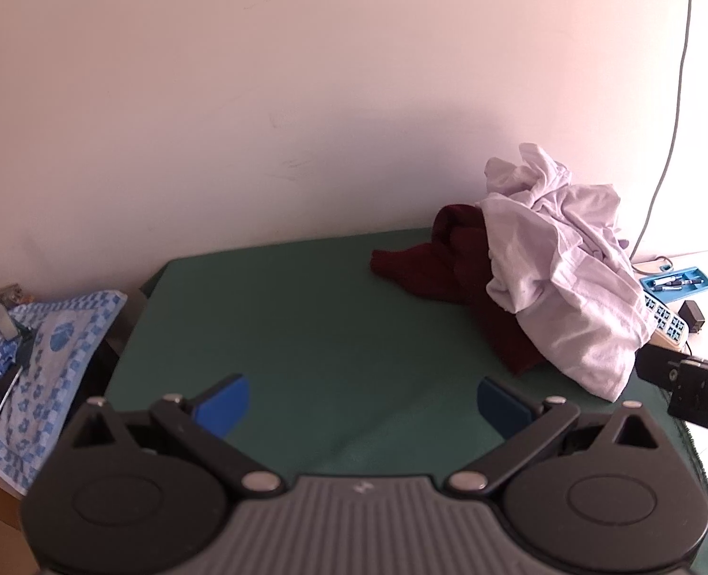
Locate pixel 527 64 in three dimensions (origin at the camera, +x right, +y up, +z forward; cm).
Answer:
(30.3, 40.5, 48.8)

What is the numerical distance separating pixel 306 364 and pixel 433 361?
0.158 metres

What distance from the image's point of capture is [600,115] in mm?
532

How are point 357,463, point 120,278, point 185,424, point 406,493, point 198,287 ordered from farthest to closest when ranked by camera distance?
point 120,278
point 198,287
point 357,463
point 185,424
point 406,493

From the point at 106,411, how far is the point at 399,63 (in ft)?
2.013

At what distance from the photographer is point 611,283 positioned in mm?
341

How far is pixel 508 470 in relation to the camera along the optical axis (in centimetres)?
6.6

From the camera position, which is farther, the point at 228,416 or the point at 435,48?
the point at 435,48

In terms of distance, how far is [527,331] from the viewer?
38.6 cm

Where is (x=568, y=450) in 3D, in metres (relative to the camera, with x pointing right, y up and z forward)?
(0.065, -0.050, 0.086)

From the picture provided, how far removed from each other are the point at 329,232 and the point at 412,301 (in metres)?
0.266

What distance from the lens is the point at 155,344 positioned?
494mm

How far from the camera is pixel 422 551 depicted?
4.5 centimetres

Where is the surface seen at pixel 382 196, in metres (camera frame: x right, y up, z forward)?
(0.054, 0.172, 0.658)

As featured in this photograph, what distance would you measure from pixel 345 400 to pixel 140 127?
1.917ft

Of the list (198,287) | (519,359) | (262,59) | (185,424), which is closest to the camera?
(185,424)

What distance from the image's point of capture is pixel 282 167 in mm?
606

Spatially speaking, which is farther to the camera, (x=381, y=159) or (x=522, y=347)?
(x=381, y=159)

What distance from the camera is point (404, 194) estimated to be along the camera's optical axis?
65.7cm

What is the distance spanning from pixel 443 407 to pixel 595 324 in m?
0.198

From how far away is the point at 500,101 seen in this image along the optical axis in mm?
539

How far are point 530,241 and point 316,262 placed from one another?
1.157ft

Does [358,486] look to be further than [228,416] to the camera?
No
